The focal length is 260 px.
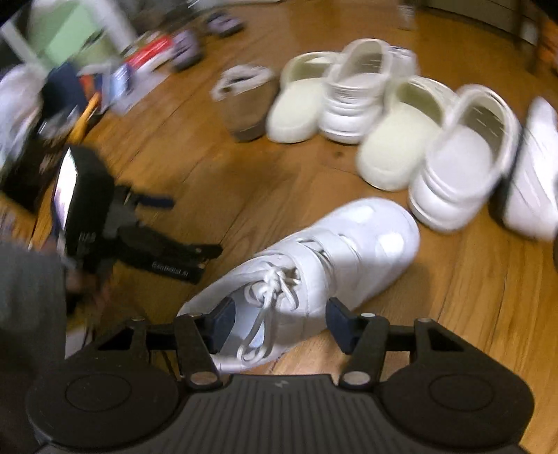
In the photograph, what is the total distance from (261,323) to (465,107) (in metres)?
0.319

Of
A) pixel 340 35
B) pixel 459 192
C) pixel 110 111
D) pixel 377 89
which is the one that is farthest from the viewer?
pixel 110 111

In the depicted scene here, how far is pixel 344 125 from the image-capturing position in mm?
324

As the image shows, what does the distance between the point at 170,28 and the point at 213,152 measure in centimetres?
165.6

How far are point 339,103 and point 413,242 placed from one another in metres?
0.210

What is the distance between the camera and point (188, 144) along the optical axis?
451mm

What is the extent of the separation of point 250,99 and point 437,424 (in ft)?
1.366

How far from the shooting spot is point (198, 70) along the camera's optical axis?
2.043 feet

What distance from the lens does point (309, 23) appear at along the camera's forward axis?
2.075 ft

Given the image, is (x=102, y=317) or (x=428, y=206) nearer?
(x=428, y=206)

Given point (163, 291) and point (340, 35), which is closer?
point (163, 291)

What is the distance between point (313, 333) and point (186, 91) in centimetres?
65.2

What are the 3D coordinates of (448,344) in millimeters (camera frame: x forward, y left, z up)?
(69, -56, -35)

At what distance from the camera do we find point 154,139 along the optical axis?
0.502m

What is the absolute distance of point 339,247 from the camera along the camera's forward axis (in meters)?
0.200

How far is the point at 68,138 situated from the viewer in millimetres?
638

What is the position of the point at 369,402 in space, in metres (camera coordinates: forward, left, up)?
(0.048, -0.020, -0.036)

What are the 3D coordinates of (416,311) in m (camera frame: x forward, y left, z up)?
(0.237, -0.141, -0.073)

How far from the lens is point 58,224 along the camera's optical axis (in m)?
0.151

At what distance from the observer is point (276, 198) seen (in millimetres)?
340

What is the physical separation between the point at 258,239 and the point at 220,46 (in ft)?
2.536

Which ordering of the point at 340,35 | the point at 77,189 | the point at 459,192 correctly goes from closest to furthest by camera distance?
the point at 77,189 < the point at 459,192 < the point at 340,35

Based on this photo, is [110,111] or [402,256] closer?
[402,256]
